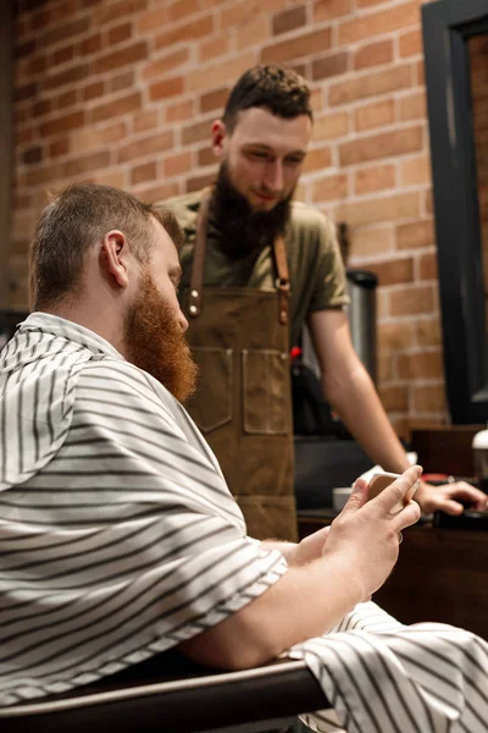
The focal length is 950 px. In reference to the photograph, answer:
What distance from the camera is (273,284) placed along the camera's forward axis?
2242mm

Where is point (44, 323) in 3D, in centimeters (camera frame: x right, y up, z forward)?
(-24, 5, 115)

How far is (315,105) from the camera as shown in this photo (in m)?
3.11

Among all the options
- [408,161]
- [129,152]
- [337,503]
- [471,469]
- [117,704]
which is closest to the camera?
[117,704]

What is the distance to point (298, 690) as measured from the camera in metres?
0.92

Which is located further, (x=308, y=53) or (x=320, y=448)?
(x=308, y=53)

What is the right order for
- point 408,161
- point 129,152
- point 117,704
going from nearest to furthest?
point 117,704 < point 408,161 < point 129,152

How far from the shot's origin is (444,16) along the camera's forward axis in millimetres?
2697

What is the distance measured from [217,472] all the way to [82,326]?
26 centimetres

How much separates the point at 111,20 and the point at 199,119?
714 mm

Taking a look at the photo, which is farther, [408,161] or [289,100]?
[408,161]

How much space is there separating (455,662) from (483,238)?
6.14 feet

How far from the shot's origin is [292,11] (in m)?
3.18

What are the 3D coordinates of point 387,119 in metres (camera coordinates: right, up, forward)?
(0.44, 0.76, 2.92)

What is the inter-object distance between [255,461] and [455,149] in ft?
3.68

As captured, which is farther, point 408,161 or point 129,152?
point 129,152

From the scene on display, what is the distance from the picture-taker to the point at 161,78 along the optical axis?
142 inches

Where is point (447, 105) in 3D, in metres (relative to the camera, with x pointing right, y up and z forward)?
(0.58, 0.74, 2.70)

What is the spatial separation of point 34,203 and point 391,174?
1.79 m

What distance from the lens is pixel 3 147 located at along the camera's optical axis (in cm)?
414

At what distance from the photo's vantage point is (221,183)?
221 centimetres

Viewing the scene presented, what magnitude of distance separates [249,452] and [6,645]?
1.24 m

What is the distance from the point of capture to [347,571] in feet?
3.40
